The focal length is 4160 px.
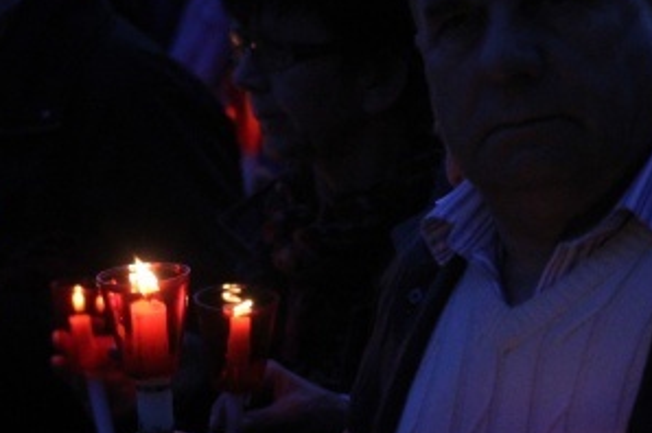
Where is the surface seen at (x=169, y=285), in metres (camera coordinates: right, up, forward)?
(-0.20, -0.09, 5.37)

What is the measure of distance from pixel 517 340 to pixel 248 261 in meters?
2.82

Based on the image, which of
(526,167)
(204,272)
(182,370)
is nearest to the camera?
(526,167)

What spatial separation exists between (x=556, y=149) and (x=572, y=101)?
6cm

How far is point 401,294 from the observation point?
555cm

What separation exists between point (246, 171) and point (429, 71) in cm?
405

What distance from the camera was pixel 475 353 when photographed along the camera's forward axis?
4974mm

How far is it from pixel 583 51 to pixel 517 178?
0.17m

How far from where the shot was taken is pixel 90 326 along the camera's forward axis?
6.67 meters

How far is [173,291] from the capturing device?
5372 millimetres

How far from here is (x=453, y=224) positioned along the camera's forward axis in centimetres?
524

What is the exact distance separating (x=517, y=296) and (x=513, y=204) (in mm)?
162

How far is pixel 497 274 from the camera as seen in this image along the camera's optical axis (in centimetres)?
510

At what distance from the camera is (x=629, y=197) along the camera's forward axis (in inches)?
188

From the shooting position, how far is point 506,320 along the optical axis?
4935 mm

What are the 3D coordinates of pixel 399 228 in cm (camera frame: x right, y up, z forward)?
(11, -2, 627)

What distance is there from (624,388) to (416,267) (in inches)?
35.7

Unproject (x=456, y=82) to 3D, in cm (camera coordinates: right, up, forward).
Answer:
(15, 16, 494)

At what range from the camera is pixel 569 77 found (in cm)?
477

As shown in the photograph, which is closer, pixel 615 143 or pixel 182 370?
pixel 615 143

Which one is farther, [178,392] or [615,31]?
[178,392]

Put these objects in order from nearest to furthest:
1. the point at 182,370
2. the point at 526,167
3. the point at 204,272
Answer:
the point at 526,167, the point at 182,370, the point at 204,272

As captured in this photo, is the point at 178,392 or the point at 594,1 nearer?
the point at 594,1
